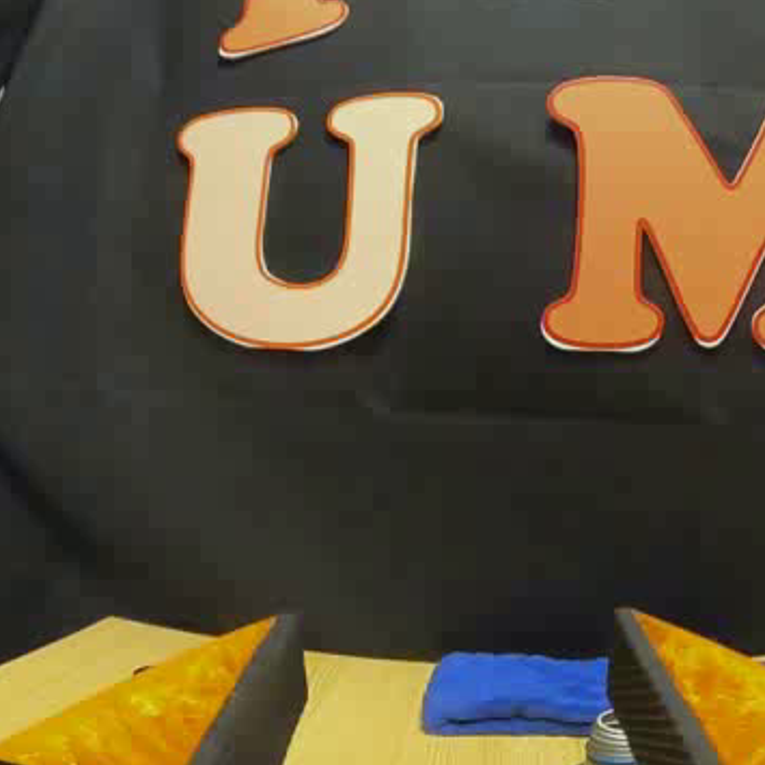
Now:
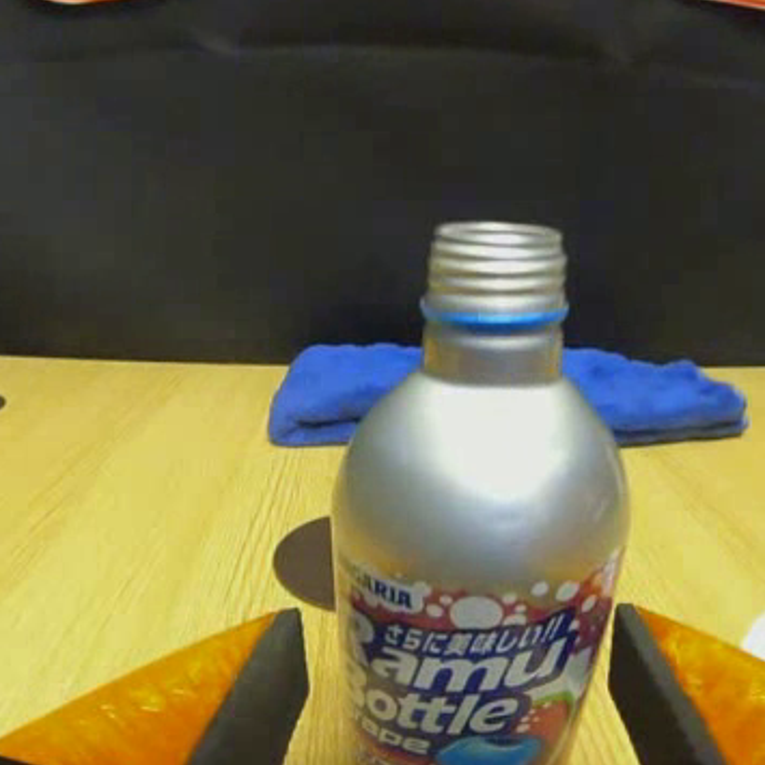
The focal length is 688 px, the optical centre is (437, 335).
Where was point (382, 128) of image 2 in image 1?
[521, 481]
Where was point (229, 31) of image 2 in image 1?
[387, 393]
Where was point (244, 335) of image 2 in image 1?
[397, 640]
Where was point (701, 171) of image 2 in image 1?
out of view
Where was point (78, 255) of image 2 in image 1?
[255, 562]
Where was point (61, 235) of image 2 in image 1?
[240, 545]
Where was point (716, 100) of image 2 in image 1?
out of view
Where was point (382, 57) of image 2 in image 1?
[521, 422]
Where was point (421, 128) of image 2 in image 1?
[553, 481]
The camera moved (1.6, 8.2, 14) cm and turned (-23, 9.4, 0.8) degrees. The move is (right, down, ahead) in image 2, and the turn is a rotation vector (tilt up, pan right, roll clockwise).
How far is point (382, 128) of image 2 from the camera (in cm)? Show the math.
In image 1: (521, 481)
Lens distortion: too large to triangulate
Estimated depth ≈ 53.6 cm
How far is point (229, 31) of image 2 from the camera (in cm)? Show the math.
In image 1: (387, 393)
Lens distortion: too large to triangulate
Estimated depth ≈ 49.3 cm
